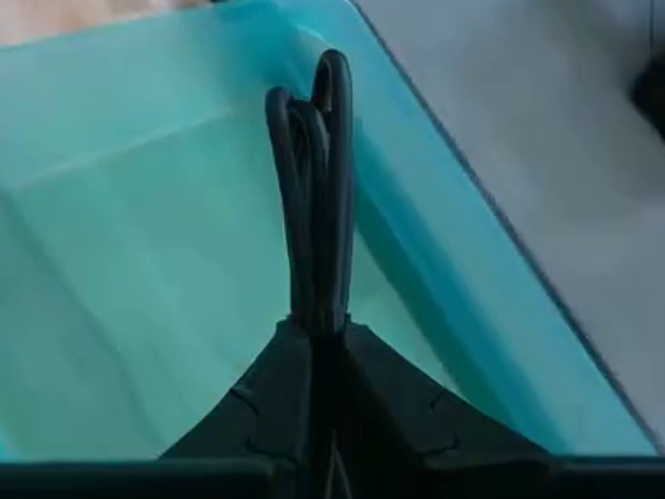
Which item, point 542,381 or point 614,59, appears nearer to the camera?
point 542,381

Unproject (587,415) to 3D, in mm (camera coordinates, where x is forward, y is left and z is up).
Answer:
(215, -97, -63)

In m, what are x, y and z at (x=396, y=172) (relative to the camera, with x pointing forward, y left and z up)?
(0.235, -0.026, 0.033)

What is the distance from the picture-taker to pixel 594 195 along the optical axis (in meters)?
1.975

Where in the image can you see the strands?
(316, 303)

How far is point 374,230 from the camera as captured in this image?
0.829ft

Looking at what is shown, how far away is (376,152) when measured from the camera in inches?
9.32

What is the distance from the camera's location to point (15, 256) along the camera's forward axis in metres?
0.185

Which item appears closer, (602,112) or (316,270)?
(316,270)

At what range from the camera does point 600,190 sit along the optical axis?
6.588 ft

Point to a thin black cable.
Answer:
[316, 162]

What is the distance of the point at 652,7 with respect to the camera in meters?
2.702

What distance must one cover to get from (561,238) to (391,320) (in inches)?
67.35

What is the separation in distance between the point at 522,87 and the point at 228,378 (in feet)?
6.683

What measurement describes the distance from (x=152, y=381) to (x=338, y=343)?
0.401ft

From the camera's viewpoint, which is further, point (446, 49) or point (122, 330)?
point (446, 49)

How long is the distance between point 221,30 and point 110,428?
0.499 feet

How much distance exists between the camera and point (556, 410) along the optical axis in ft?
0.733

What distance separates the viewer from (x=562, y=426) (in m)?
0.223
